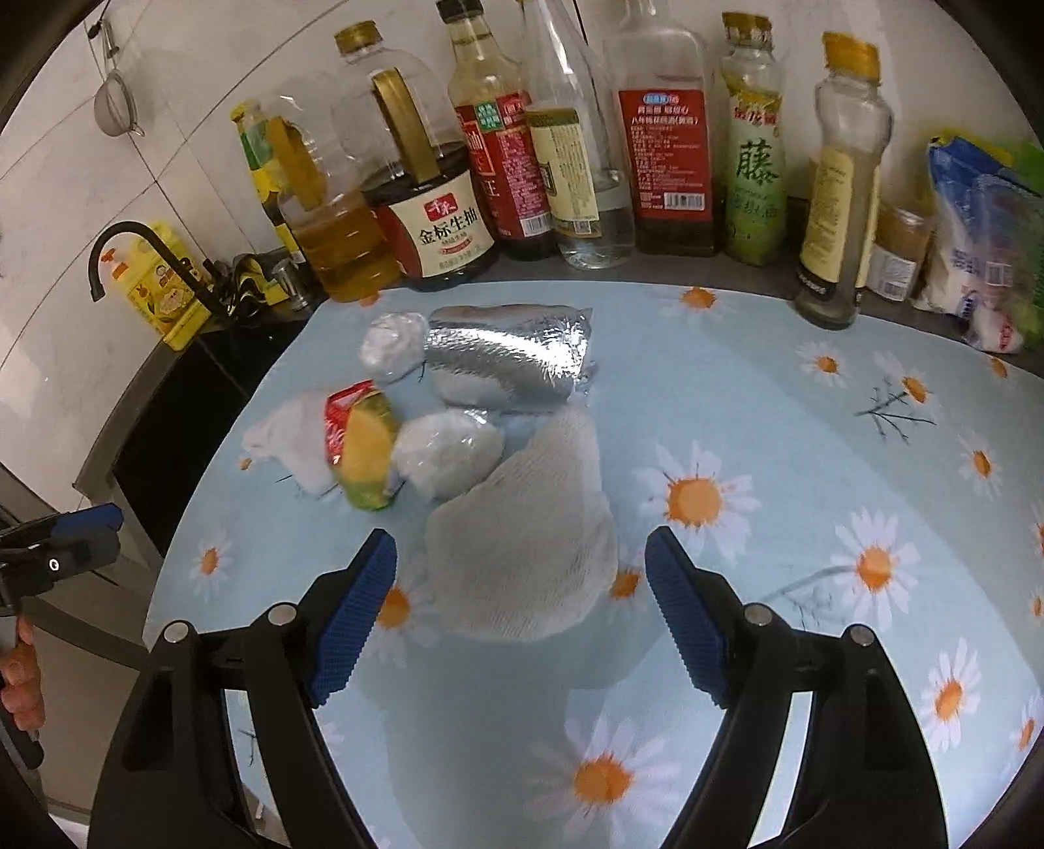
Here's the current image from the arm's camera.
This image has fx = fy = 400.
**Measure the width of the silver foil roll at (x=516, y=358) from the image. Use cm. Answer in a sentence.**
The silver foil roll at (x=516, y=358) has a width of 5.5 centimeters.

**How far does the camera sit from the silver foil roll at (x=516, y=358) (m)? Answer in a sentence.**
From the viewpoint of this photo, the silver foil roll at (x=516, y=358) is 0.192 meters away.

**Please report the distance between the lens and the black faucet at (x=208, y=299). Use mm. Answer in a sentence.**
From where the picture was taken, the black faucet at (x=208, y=299) is about 503 millimeters away.

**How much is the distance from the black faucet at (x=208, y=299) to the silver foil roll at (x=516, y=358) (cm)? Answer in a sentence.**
The estimated distance from the silver foil roll at (x=516, y=358) to the black faucet at (x=208, y=299) is 63.9 centimeters.

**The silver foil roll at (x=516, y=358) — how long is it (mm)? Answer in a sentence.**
Tip to tip, the silver foil roll at (x=516, y=358) measures about 79 millimeters.

